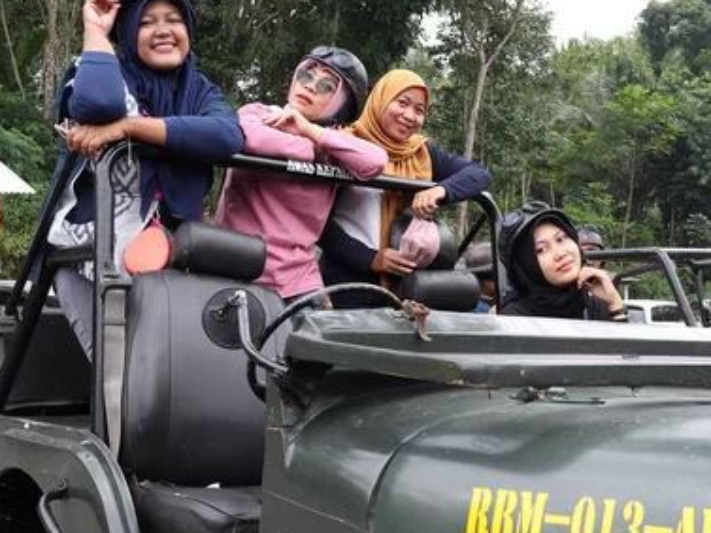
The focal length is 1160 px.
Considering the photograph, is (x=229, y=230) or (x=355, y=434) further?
(x=229, y=230)

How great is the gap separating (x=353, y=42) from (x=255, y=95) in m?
2.00

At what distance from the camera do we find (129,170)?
305 centimetres

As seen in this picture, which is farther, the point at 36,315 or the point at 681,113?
the point at 681,113

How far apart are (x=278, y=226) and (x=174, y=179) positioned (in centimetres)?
32

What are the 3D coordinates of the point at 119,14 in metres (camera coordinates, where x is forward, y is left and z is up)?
(3.21, 0.64, 0.69)

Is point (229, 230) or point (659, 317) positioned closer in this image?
point (229, 230)

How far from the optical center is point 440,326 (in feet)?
7.41

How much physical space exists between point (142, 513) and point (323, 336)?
78 cm

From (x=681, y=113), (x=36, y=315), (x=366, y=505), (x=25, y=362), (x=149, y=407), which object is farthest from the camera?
(x=681, y=113)

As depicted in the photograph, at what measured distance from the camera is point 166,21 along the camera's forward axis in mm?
3214

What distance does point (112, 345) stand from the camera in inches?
107

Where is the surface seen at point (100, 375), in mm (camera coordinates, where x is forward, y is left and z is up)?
(2755, 591, -255)

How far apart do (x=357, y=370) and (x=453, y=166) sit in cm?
182

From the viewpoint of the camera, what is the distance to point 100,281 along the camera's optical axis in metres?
2.72

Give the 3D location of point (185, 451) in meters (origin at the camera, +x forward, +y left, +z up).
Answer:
(2.65, 0.38, -0.42)

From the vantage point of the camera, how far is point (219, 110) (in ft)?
10.8

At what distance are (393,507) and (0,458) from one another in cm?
155

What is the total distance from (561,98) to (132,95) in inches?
1127

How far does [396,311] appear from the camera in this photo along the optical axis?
2316 mm

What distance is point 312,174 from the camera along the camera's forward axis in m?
3.20

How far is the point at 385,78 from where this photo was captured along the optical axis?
359 centimetres

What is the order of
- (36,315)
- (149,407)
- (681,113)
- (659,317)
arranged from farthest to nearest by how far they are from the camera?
(681,113), (659,317), (36,315), (149,407)
